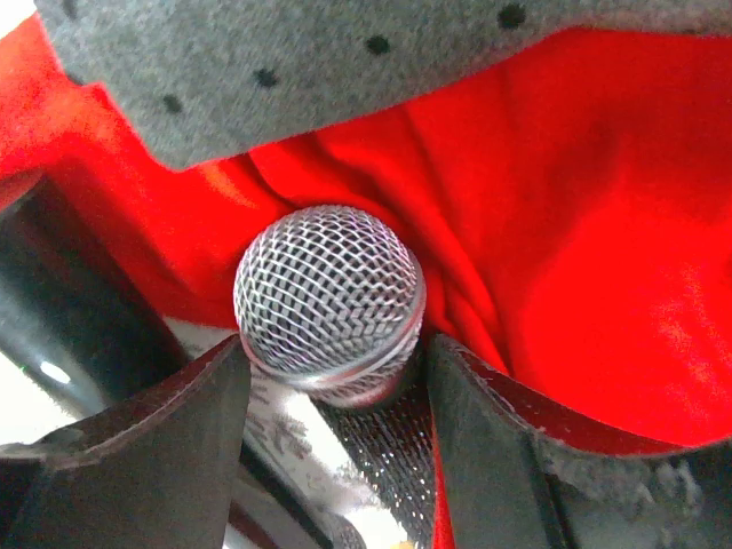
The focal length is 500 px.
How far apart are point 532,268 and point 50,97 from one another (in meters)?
0.130

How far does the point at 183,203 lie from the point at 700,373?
0.153 metres

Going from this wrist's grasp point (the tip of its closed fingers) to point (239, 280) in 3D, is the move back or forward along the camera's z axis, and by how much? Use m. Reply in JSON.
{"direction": "back", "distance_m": 0.020}

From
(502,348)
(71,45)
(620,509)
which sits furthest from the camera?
(502,348)

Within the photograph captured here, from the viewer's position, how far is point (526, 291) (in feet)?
0.462

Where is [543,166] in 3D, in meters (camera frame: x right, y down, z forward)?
(0.048, -0.029, 0.138)

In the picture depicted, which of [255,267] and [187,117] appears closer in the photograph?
[187,117]

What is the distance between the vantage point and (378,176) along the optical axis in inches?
5.11

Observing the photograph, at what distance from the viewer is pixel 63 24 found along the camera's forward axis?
91 mm

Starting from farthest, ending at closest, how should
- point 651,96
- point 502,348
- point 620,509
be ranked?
point 502,348, point 651,96, point 620,509

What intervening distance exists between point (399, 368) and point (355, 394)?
14mm

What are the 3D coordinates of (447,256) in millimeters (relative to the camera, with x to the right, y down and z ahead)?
(23, -5, 140)

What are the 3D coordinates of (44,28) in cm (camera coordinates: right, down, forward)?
(-6.4, -4.9, 9.5)

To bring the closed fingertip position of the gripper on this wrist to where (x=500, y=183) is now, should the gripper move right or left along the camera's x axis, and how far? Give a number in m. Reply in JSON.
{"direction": "right", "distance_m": 0.046}

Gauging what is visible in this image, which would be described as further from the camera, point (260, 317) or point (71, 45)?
point (260, 317)

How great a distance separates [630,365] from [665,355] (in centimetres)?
1.0

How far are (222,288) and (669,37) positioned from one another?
12.9 centimetres

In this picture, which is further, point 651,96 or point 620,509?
point 651,96

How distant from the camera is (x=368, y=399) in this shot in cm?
13.7

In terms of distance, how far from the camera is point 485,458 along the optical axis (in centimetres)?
9.0

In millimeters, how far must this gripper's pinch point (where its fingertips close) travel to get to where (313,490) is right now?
126

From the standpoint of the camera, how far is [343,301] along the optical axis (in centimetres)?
11.8

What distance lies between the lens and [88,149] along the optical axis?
118 millimetres

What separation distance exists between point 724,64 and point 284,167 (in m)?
0.103

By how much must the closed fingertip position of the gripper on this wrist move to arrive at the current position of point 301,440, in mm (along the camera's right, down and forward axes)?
(-20, 53, 66)

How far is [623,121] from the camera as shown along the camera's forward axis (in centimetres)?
12.9

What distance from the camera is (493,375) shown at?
0.342 ft
